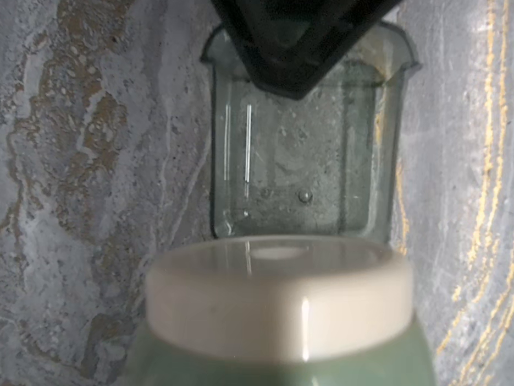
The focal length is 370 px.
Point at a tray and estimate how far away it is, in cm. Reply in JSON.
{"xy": [299, 156], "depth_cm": 12.3}
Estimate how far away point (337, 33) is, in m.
0.08
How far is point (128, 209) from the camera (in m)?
0.13
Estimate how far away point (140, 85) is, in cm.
12.5
